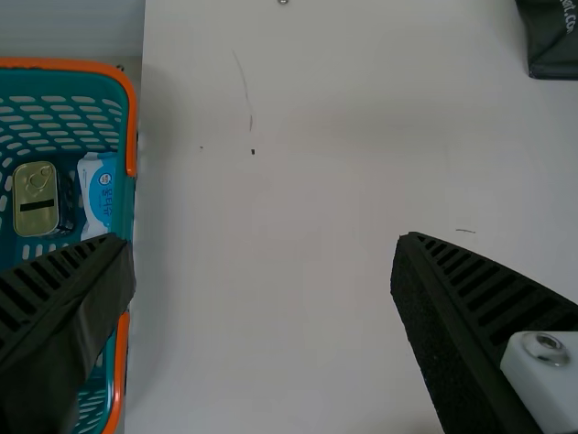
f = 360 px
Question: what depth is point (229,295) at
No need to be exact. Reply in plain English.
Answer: 373 millimetres.

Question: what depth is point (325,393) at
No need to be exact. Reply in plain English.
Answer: 361 millimetres.

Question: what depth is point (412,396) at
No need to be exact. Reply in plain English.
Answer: 366 millimetres.

